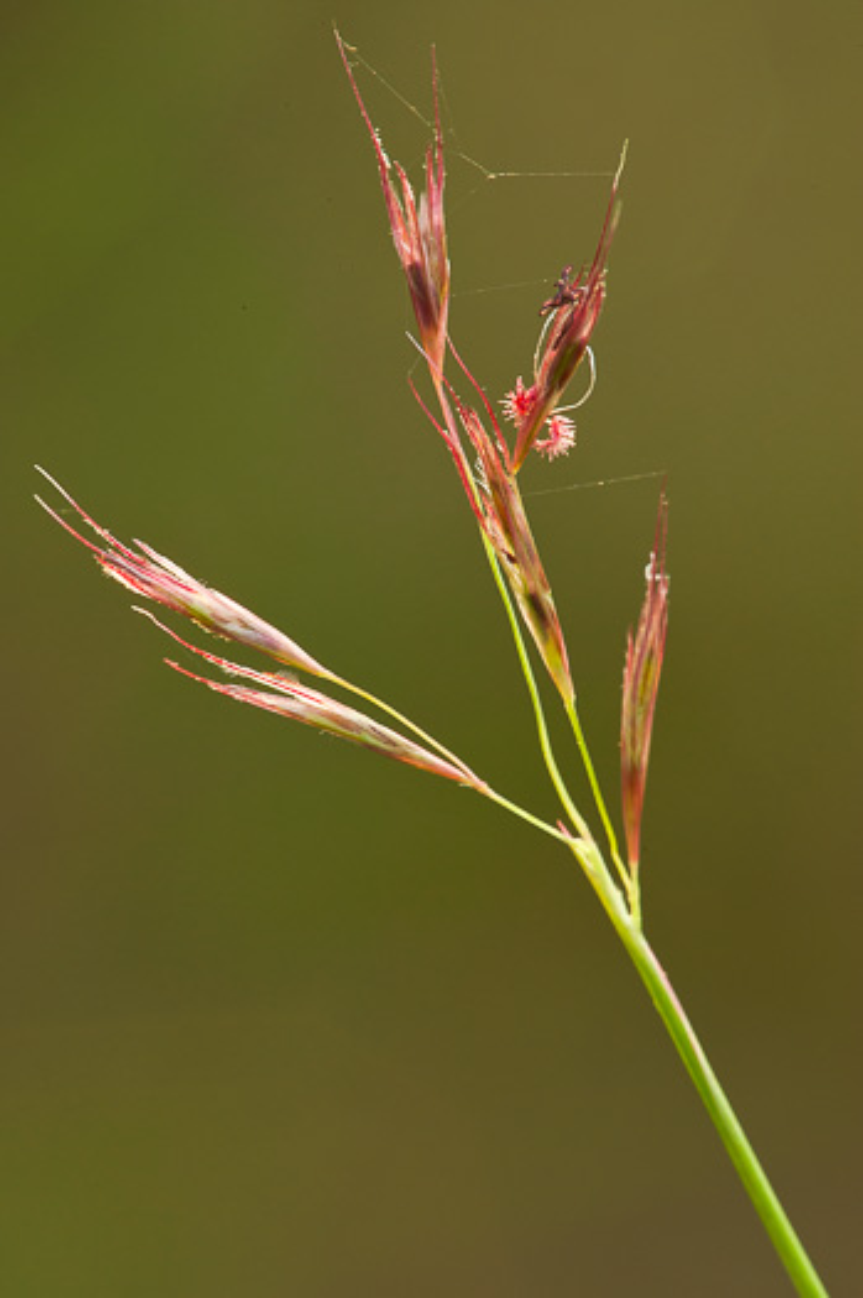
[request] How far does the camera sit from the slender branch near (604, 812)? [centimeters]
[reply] About 6.1cm.
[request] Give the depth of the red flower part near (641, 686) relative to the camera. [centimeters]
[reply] About 6.1cm.
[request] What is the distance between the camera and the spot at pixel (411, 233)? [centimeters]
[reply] About 6.2cm.
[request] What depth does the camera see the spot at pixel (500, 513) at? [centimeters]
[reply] About 6.1cm.
